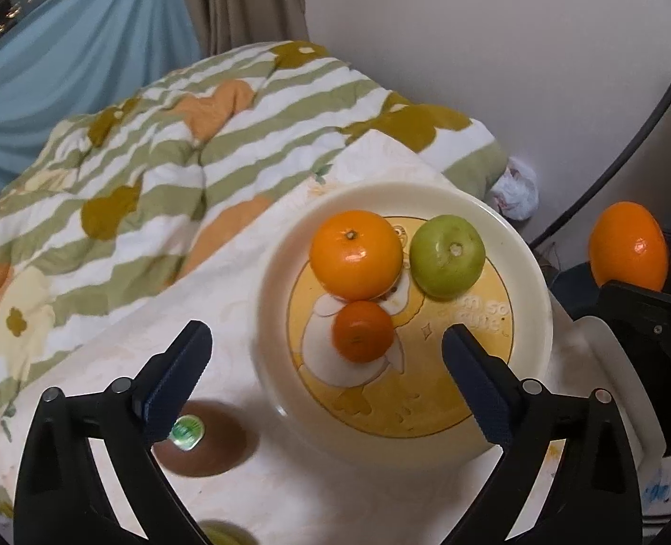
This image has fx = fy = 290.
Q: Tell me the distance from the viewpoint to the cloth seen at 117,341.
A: Roughly 191 mm.
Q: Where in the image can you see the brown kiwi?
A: 202,438
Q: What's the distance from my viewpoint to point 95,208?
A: About 424 mm.
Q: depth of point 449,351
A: About 106 mm.
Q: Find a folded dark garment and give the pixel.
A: I'd need a view that shows the folded dark garment, and this one doesn't.
